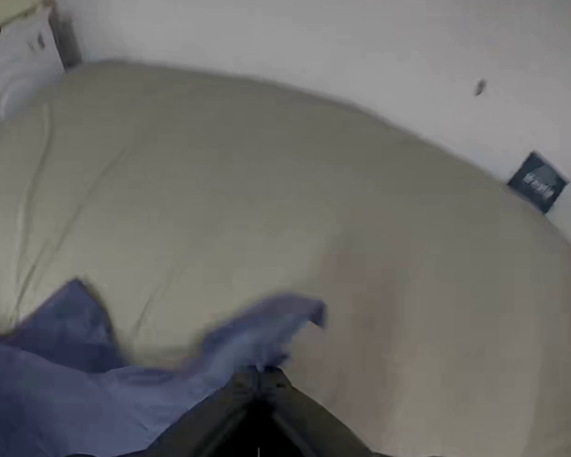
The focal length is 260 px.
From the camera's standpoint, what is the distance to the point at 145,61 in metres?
0.801

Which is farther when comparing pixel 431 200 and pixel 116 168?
pixel 431 200

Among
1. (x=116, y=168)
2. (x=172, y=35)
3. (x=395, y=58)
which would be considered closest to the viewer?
(x=116, y=168)

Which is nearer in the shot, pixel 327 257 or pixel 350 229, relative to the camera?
pixel 327 257

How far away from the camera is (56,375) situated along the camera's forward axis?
20.5 centimetres

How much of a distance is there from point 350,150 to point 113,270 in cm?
48.1

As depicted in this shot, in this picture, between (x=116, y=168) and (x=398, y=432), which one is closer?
(x=398, y=432)

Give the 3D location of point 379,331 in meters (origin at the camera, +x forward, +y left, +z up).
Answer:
(0.311, -0.124, -0.130)

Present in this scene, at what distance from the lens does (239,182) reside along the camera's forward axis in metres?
0.430

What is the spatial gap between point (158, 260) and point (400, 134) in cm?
60.7

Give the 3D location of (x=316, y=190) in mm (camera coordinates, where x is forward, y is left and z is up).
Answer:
(440, -53, 64)

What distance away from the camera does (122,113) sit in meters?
0.542

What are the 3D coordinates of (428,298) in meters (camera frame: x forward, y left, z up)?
(0.346, -0.212, -0.098)

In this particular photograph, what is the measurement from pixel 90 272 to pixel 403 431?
1.541ft

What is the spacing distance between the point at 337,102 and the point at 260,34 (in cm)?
29.9

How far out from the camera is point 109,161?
436 mm

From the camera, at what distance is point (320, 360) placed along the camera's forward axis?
284 millimetres

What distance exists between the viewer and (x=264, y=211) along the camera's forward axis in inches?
15.75

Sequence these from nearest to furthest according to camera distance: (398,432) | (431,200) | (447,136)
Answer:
(398,432) < (431,200) < (447,136)

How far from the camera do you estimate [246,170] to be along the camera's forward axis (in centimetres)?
45.0

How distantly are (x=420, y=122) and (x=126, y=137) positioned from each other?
2.416ft

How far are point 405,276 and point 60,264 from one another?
0.524 m

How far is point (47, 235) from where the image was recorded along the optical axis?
324mm
